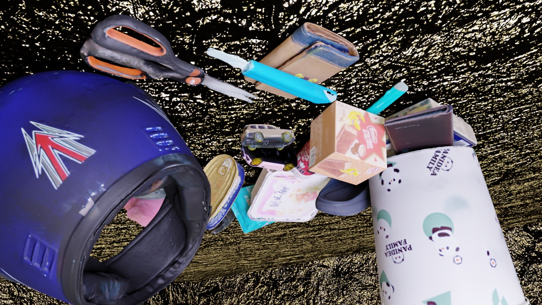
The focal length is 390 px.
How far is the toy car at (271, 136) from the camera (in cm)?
64.6
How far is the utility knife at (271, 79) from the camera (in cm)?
44.0
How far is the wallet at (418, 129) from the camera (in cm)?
61.0
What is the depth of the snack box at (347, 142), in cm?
61.3
